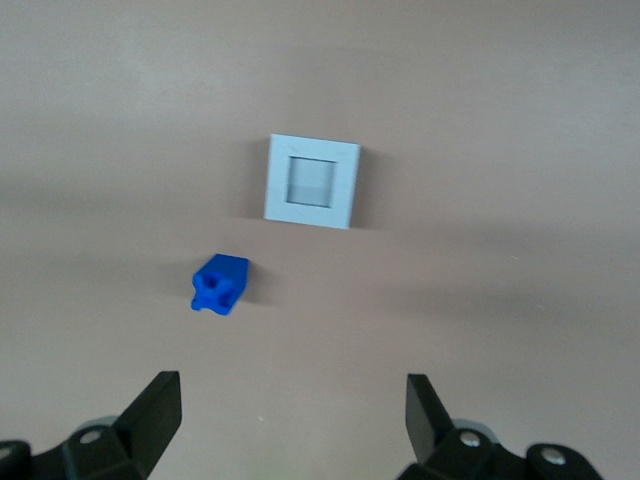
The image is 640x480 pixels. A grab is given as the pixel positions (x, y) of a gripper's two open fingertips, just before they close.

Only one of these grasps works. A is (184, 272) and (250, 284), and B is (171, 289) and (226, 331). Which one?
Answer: A

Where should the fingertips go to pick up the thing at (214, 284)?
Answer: [[188, 271], [244, 304]]

